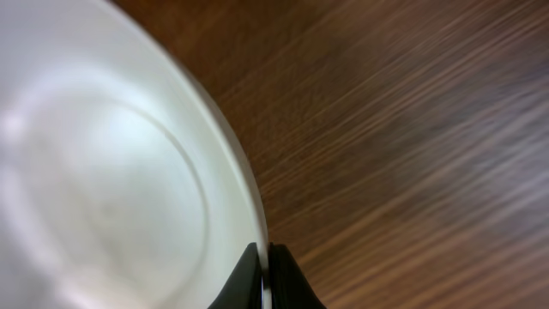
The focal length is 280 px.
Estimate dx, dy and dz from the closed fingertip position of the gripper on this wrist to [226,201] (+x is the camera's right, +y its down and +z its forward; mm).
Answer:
(-21, -13, 34)

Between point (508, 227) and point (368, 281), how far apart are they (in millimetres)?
72

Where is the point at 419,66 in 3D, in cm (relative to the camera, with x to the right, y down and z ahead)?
(6.8, -4.0, 12.7)

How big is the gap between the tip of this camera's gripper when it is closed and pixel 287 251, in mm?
14

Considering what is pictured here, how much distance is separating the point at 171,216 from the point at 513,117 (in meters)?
0.169

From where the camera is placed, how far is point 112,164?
0.143m

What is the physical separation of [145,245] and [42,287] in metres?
0.071

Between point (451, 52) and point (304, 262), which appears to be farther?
point (304, 262)

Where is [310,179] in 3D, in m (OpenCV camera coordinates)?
(0.019, 0.013, 0.142)

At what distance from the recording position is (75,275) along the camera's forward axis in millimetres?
160

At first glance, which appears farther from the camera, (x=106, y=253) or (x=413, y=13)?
(x=106, y=253)

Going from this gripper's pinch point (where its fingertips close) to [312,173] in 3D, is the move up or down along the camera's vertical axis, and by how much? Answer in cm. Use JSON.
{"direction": "up", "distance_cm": 2.5}

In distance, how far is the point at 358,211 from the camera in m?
0.141

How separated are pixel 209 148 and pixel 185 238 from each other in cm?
5.1

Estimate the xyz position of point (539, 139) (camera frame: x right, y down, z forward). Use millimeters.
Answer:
(121, -6, 125)

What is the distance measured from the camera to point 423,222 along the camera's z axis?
0.452 ft

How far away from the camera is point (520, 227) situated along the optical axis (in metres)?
0.132

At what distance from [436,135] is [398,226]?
0.158 feet

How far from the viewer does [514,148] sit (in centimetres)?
12.7

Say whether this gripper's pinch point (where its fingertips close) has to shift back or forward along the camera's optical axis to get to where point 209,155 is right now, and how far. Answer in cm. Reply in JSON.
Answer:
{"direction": "forward", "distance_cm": 3.2}

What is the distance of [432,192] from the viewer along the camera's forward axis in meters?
0.135

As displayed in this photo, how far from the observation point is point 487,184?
13.1cm

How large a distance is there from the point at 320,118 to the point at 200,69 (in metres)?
0.065

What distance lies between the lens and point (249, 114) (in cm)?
14.0
